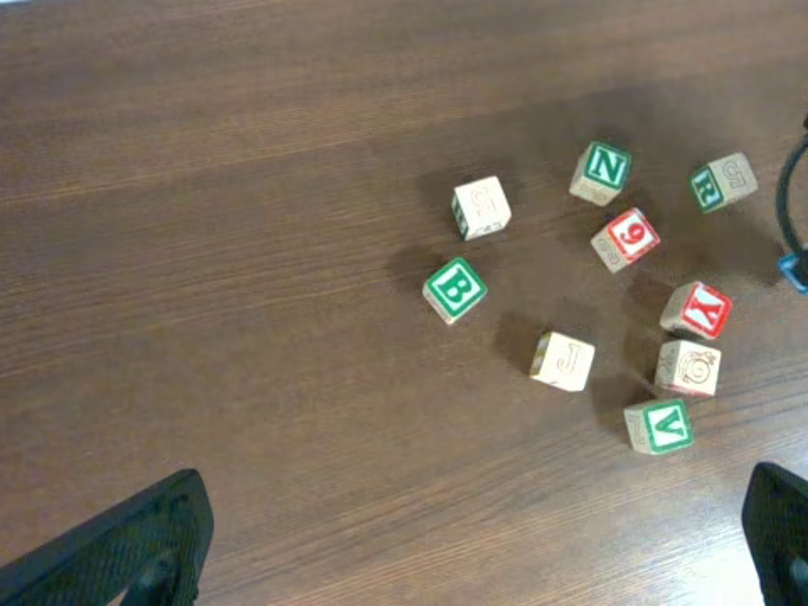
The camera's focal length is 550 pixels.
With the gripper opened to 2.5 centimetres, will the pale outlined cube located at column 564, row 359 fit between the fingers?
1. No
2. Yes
1

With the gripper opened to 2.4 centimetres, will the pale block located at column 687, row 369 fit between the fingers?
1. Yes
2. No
2

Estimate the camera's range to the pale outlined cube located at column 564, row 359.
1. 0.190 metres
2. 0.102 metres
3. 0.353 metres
3

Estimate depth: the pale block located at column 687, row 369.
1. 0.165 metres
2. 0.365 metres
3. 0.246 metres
2

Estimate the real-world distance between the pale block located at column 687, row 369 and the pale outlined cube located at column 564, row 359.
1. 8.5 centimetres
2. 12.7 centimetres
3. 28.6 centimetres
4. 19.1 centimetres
1

